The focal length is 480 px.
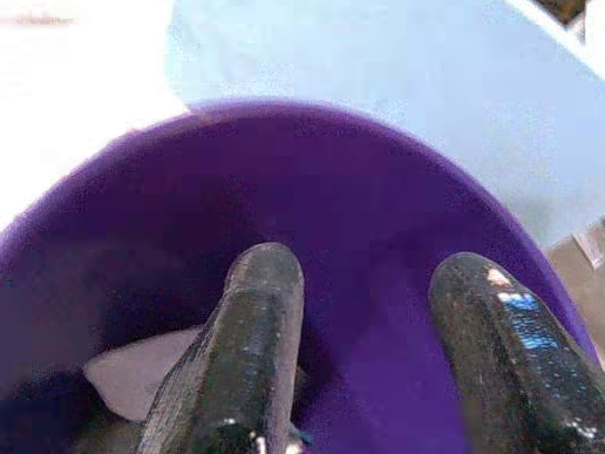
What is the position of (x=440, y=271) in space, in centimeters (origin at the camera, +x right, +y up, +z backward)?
(2.9, -0.9, -9.9)

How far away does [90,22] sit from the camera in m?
0.926

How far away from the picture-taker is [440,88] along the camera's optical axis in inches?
11.96

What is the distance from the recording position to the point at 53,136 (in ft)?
2.613

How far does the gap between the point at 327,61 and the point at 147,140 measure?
16.8 centimetres

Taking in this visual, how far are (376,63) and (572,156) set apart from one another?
14.7 centimetres

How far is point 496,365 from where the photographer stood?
2.57 inches

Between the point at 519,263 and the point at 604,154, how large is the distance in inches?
4.57

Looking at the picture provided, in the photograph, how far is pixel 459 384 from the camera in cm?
8.0

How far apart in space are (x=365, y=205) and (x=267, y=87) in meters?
0.124

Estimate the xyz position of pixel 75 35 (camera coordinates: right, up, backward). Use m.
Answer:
(-0.416, 0.352, -0.901)

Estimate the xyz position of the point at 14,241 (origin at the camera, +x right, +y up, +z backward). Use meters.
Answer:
(-0.089, -0.004, -0.153)

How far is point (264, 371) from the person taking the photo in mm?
61

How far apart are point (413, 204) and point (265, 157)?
91mm

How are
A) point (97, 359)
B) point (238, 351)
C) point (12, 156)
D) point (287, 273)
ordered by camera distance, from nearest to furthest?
1. point (238, 351)
2. point (287, 273)
3. point (97, 359)
4. point (12, 156)

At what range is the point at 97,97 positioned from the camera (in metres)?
0.860

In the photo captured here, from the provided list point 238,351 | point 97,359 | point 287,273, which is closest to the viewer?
point 238,351

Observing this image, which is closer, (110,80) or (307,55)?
(307,55)

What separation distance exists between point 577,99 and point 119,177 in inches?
10.51

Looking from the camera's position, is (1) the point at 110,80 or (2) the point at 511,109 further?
(1) the point at 110,80

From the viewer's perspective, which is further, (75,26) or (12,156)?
(75,26)

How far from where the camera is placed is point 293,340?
0.074 m

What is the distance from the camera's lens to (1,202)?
2.364 feet
